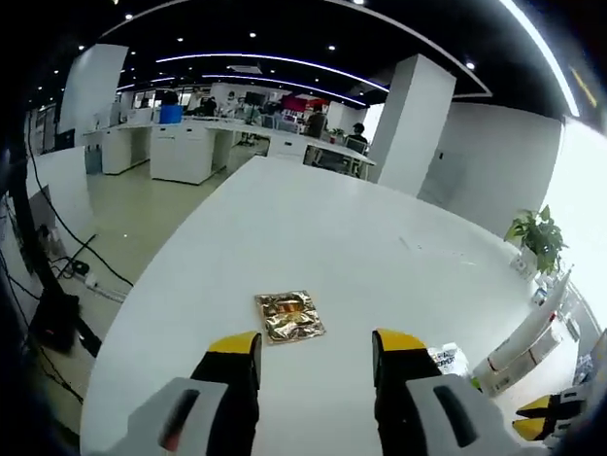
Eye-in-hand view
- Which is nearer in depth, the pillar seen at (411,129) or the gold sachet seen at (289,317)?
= gold sachet
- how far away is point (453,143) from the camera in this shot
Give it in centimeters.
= 247.5
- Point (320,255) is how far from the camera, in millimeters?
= 312
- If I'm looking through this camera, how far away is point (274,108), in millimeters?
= 4251
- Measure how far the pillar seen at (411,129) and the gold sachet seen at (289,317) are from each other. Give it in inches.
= 109.3
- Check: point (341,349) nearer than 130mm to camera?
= No
